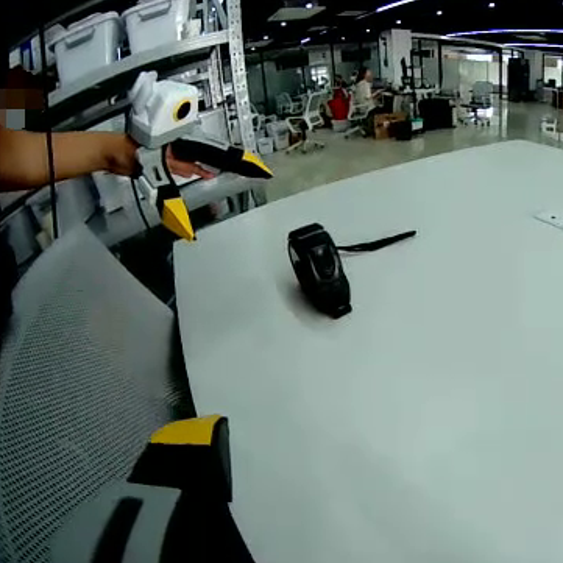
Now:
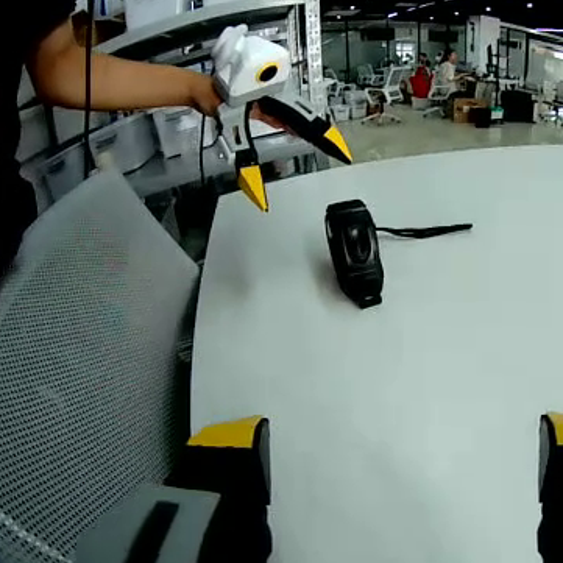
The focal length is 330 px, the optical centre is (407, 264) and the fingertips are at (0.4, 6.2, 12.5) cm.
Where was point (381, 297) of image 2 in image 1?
[350, 306]
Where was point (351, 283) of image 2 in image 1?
[322, 297]
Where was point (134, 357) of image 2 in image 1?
[136, 402]
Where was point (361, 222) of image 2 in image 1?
[323, 242]
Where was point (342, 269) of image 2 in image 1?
[311, 286]
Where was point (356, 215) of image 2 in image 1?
[317, 237]
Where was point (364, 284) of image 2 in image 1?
[334, 296]
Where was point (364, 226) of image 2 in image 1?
[326, 246]
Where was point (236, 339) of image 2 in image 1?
[227, 366]
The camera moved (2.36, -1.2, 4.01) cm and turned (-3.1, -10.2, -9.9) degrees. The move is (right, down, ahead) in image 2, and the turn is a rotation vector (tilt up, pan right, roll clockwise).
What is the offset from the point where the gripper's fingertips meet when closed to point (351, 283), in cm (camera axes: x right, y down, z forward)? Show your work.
In image 1: (322, 297)
Lens distortion: too large to triangulate
Estimated depth ≈ 32.5 cm
Right of the camera = (x − centre x) × depth ÷ focal length = (351 − 407) × 32.5 ÷ 330 = -5.5 cm
Down from the camera = (y − centre y) × depth ÷ focal length = (283 − 264) × 32.5 ÷ 330 = 1.9 cm
Offset = (right, down, depth) − fingertips = (-5.5, 1.9, 32.5) − (0.4, 6.2, 12.5) = (-5.9, -4.3, 20.0) cm
Is that point where the fingertips would close? no
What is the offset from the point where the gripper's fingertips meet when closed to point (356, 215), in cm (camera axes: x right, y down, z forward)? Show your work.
In image 1: (317, 237)
Lens distortion: small
Without the rotation = (317, 237) rotated by (3.1, 10.2, 9.9) degrees = (384, 210)
Parallax in x = 384 − 356 = 28 px
Pixels from centre = 384 − 407 = -23 px
Depth = (focal length × move right − pixels from centre × move ahead) ÷ parallax = (330 × 2.36 − (-23) × 4.01) ÷ 28 = (778.8 − (-92.23)) ÷ 28 = 871.03 ÷ 28 = 31.1 cm
Right of the camera = (x − centre x) × depth ÷ focal length = (356 − 407) × 31.1 ÷ 330 = -4.8 cm
Down from the camera = (y − centre y) × depth ÷ focal length = (215 − 264) × 31.1 ÷ 330 = -4.6 cm
Offset = (right, down, depth) − fingertips = (-4.8, -4.6, 31.1) − (0.4, 6.2, 12.5) = (-5.2, -10.8, 18.6) cm
Is that point where the fingertips would close? no
